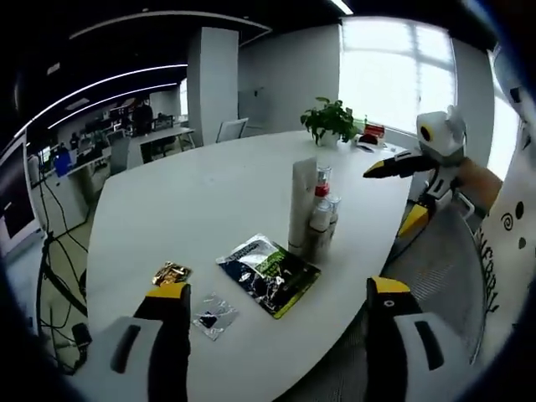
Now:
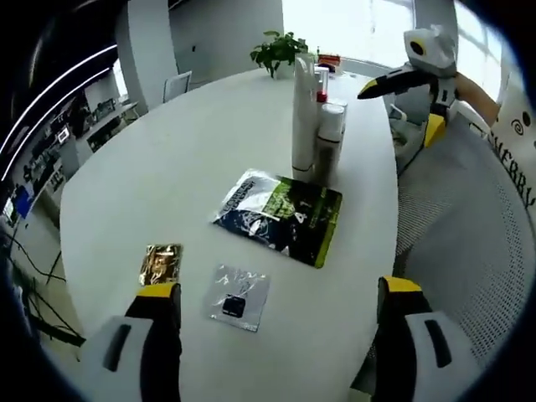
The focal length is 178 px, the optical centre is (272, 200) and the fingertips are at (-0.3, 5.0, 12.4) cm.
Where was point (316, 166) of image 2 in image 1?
[305, 246]
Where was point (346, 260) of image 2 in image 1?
[300, 320]
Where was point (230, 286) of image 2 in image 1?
[212, 307]
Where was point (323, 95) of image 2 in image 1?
[325, 189]
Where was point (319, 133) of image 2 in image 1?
[310, 223]
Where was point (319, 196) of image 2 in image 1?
[302, 269]
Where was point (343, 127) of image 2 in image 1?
[334, 218]
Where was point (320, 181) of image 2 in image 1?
[306, 257]
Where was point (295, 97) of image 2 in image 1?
[292, 194]
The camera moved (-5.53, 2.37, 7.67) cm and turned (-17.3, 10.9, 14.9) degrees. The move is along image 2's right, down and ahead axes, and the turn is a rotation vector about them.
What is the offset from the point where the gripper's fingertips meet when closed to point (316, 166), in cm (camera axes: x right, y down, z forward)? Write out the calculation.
Same point in image 1: (305, 246)
Lens distortion: small
Without the rotation = (305, 246) rotated by (17.3, -10.9, -14.9) degrees = (274, 186)
Parallax in x = 274 - 316 = -42 px
Pixels from centre = 274 - 272 = 2 px
Depth = (focal length · move right - pixels from centre · move ahead) / parallax = (178 · (-5.53) - 2 · 7.67) / (-42) = (-984.34 - 15.34) / (-42) = -999.68 / (-42) = 23.8 cm
Right of the camera ≈ 6.1 cm
Down from the camera ≈ -4.8 cm
From the fingertips = (right, down, depth) - fingertips = (6.1, -4.8, 23.8) - (-0.3, 5.0, 12.4) = (6.4, -9.8, 11.4) cm
Is that point where the fingertips would close? no
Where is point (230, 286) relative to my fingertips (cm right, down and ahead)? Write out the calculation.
Same point in image 1: (212, 307)
Lens distortion: too large to triangulate
Depth ≈ 17.3 cm
Right of the camera ≈ -4.5 cm
Down from the camera ≈ 9.3 cm
From the fingertips = (right, down, depth) - fingertips = (-4.5, 9.3, 17.3) - (-0.3, 5.0, 12.4) = (-4.2, 4.3, 4.9) cm
Is that point where the fingertips would close? no
